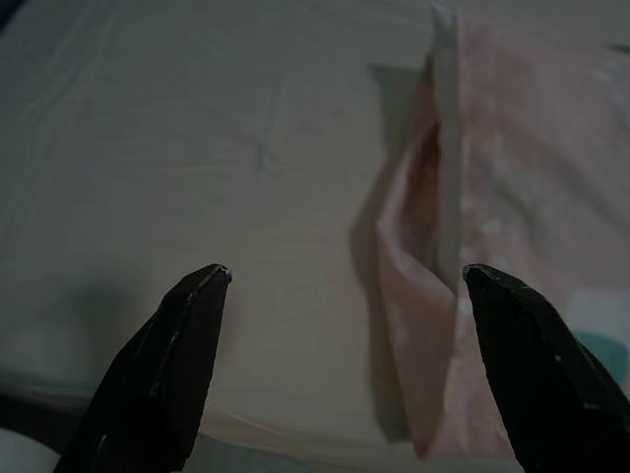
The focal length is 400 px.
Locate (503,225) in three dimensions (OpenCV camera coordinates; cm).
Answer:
(13.8, -0.7, 30.2)

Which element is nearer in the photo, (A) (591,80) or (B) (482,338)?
(B) (482,338)

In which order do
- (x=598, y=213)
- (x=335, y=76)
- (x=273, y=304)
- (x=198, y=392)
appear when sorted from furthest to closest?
(x=335, y=76) > (x=273, y=304) > (x=598, y=213) > (x=198, y=392)

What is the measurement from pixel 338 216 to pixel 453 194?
0.123m

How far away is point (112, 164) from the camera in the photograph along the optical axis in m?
0.473

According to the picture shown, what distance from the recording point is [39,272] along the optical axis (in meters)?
0.405

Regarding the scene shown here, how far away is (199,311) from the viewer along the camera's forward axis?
0.088 metres

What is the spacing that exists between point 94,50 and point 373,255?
0.492m

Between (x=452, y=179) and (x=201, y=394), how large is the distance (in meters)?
0.322

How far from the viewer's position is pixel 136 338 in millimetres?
78

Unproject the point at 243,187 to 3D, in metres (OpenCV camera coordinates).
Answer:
(-0.085, -0.052, 0.453)

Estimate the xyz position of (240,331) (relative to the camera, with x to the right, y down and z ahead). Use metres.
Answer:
(-0.072, 0.089, 0.369)

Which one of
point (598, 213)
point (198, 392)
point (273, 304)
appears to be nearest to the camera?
point (198, 392)

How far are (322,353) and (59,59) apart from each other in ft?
1.775

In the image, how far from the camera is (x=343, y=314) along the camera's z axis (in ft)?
1.221

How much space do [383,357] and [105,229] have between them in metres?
0.316

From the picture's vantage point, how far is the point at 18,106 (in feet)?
1.687

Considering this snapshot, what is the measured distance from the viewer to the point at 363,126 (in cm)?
49.3

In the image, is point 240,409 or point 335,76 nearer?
point 240,409

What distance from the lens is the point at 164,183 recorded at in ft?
1.505

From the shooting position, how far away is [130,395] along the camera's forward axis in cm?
6.6

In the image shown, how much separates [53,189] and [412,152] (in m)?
0.405

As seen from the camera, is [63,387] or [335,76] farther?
[335,76]
